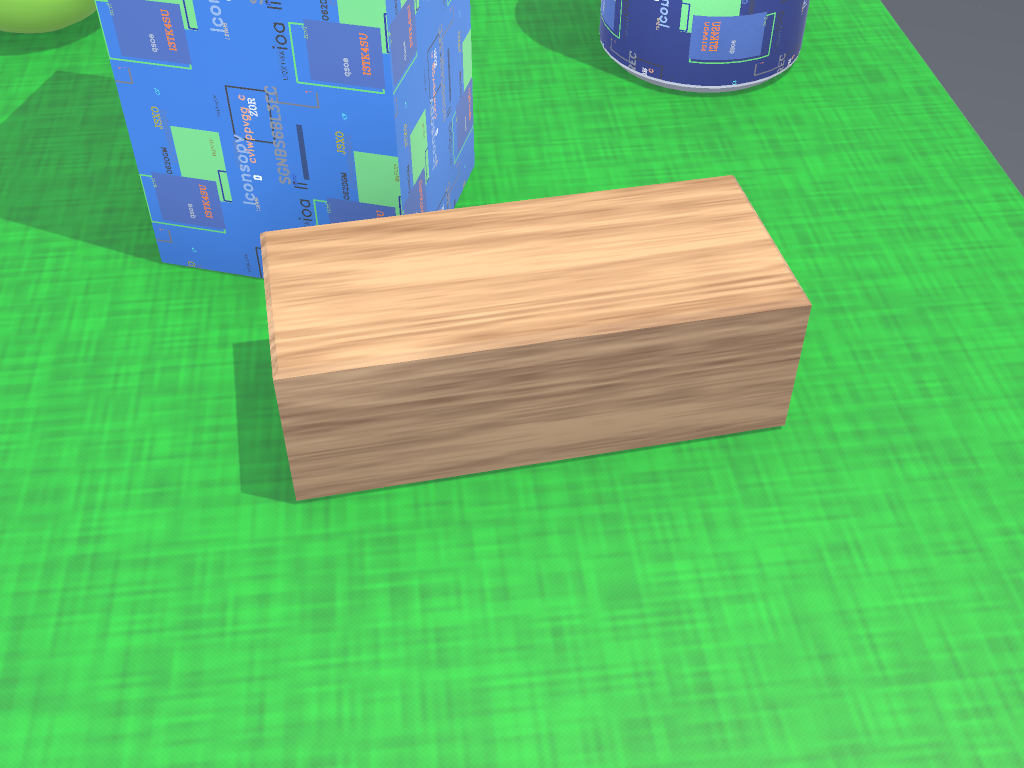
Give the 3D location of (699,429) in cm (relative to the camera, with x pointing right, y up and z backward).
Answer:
(4.6, -1.1, -29.4)

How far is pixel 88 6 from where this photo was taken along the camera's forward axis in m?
0.44

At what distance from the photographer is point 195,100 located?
0.31 m

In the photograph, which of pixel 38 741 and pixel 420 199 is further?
pixel 420 199

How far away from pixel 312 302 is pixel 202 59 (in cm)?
7.5

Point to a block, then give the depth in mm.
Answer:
(527, 333), 264 mm

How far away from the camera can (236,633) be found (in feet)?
0.84

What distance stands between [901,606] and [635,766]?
0.237ft

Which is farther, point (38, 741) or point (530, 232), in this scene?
point (530, 232)

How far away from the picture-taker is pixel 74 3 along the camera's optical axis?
0.43m

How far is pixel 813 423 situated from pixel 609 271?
0.07 metres

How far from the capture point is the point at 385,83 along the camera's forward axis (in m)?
0.29

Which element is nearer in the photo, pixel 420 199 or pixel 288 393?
pixel 288 393

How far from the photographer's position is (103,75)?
0.43m

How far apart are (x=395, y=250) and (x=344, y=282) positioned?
16 millimetres

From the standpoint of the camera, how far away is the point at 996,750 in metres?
0.24

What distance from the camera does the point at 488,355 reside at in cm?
26.3

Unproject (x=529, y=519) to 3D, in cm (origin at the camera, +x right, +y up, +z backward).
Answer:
(0.4, -3.2, -28.0)
